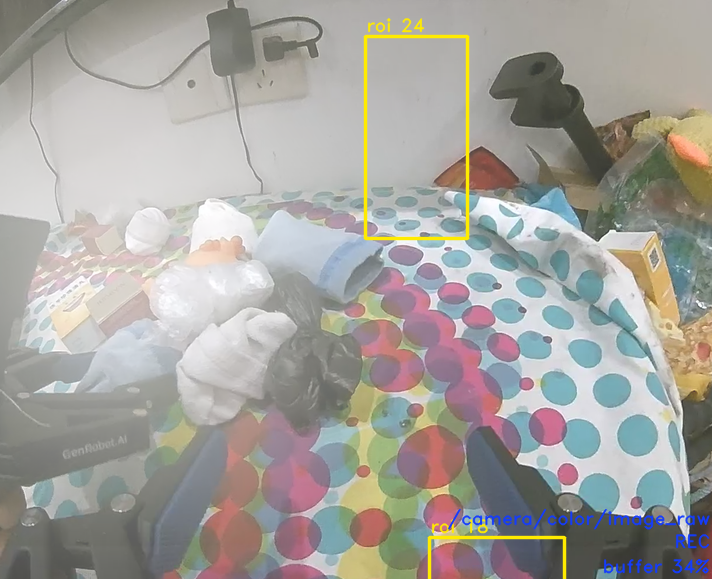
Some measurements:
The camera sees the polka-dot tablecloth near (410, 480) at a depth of 15 centimeters.
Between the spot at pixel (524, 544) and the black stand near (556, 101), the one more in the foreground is the spot at pixel (524, 544).
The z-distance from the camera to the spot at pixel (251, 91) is 34 centimeters.
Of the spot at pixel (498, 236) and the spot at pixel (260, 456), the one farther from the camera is the spot at pixel (498, 236).
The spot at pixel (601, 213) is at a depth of 29 centimeters.
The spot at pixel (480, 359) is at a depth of 20 centimeters.
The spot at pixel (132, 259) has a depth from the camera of 35 centimeters.
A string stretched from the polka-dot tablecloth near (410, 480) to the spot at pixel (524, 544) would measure 10 centimeters.
